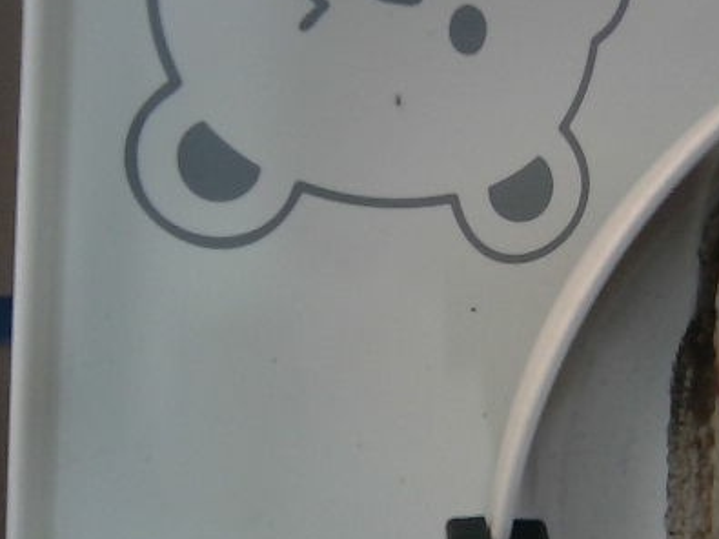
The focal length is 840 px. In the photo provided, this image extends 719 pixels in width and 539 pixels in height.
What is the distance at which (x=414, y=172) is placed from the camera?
0.188 meters

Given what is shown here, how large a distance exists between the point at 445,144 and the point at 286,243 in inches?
1.65

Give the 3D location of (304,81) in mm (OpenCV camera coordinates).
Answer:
(-11, -40, 180)

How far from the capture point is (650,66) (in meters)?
0.198

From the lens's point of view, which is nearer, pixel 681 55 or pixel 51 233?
pixel 51 233

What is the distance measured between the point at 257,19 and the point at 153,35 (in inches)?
0.82

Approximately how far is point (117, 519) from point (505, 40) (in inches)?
5.27

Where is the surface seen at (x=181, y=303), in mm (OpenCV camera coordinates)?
(-37, 7, 180)

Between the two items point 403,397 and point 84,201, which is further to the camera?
point 403,397

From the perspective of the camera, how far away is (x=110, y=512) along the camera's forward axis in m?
0.182

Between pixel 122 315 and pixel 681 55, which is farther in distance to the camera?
pixel 681 55

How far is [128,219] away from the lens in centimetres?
17.5

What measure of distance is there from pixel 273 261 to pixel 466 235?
0.045 meters

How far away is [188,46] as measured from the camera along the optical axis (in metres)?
0.173

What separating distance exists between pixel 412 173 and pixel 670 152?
0.058m

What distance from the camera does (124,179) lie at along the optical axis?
6.85 inches

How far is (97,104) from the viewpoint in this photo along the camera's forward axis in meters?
0.171

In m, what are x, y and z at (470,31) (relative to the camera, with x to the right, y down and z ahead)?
(0.025, -0.053, 0.187)

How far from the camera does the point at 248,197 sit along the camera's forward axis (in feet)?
0.592

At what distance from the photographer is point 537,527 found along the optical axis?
0.151 m

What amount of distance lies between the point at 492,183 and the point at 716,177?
0.168 feet
